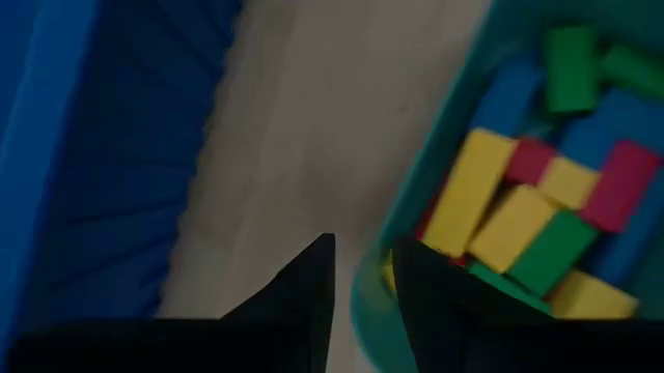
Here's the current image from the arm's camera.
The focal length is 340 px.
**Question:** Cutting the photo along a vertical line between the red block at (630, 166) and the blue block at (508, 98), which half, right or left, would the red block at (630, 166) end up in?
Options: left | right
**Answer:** right

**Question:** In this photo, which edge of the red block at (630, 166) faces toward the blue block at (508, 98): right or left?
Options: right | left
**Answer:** left

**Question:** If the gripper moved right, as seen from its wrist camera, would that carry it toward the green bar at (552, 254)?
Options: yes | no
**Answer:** yes

